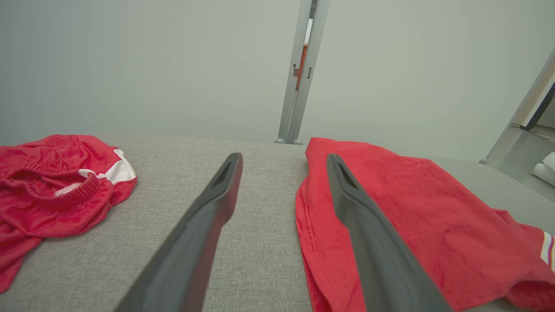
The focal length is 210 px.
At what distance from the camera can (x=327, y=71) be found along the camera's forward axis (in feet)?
2.268

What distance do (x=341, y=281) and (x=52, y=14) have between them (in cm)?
87.5

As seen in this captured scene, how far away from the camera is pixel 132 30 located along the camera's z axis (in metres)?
0.566

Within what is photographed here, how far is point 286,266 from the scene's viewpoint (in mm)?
211

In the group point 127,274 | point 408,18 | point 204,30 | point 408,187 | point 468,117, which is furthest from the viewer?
point 468,117

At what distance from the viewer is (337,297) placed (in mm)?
180

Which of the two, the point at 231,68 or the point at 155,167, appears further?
the point at 231,68

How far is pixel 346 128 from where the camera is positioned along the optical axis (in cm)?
80.1

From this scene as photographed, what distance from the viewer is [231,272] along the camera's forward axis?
19.9 cm

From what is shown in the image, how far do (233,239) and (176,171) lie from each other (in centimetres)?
14.8

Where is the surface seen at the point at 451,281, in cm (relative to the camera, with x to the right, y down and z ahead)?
(16.8, 12.7, 19.5)

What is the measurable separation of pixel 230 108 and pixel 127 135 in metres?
0.351

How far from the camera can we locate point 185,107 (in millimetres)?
687

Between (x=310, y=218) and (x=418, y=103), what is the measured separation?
777 mm

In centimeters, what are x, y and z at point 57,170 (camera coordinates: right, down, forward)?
(-26.2, 2.4, 24.1)

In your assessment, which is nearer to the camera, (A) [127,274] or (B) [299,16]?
(A) [127,274]

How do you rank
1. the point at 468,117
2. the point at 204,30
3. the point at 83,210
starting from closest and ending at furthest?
the point at 83,210, the point at 204,30, the point at 468,117

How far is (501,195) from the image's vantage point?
41.8 centimetres

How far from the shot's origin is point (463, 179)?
17.76 inches

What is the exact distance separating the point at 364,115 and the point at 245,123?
0.441 m

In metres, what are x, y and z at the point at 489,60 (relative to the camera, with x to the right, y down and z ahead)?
(0.789, -0.333, 0.746)

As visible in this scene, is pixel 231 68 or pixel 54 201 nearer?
pixel 54 201

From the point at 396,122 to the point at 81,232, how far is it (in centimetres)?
92.2
